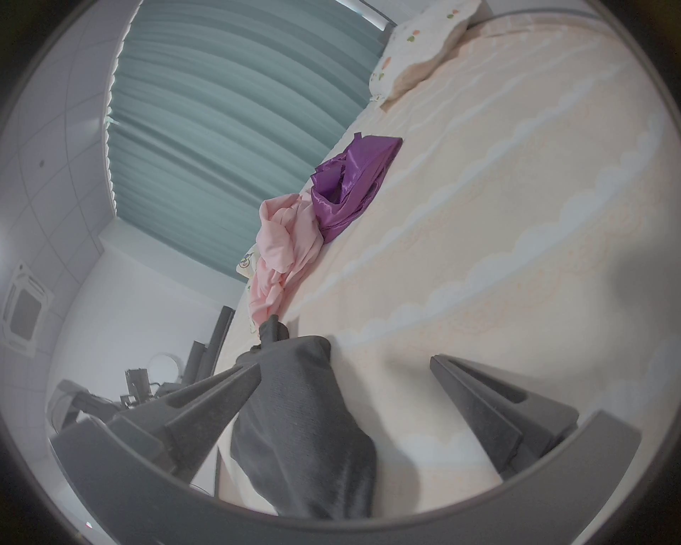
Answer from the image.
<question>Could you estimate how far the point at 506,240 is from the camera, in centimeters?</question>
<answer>7.4</answer>
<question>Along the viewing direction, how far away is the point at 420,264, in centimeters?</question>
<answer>11.8</answer>
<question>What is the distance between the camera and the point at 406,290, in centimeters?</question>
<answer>12.0</answer>
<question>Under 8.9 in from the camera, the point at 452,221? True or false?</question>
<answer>true</answer>
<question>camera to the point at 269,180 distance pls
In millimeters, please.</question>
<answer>1509</answer>
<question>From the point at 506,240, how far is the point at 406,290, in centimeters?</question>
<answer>6.8</answer>
